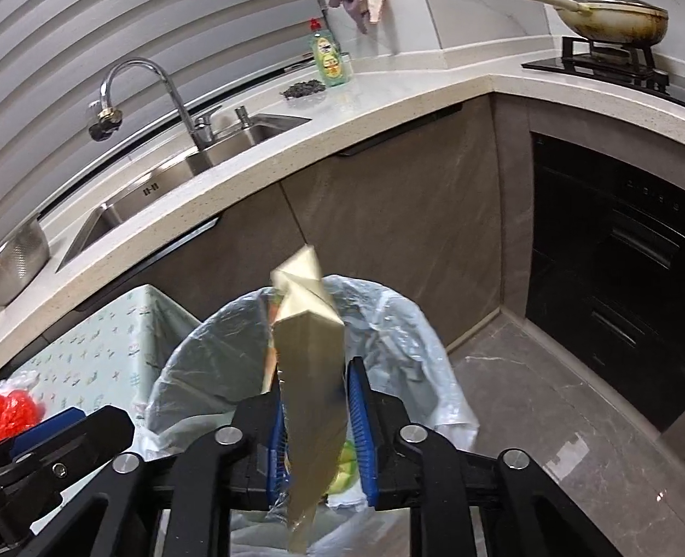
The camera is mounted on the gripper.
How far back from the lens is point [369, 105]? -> 55.0 centimeters from the camera.
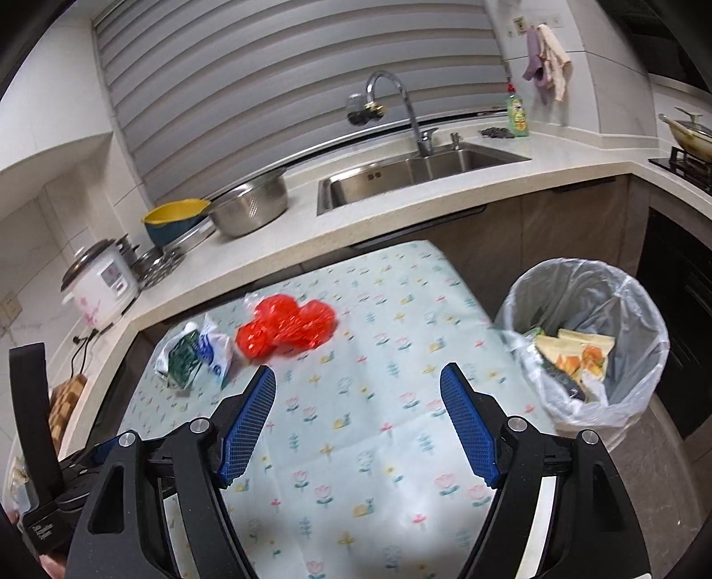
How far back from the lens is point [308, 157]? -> 95.4 centimeters from the camera.
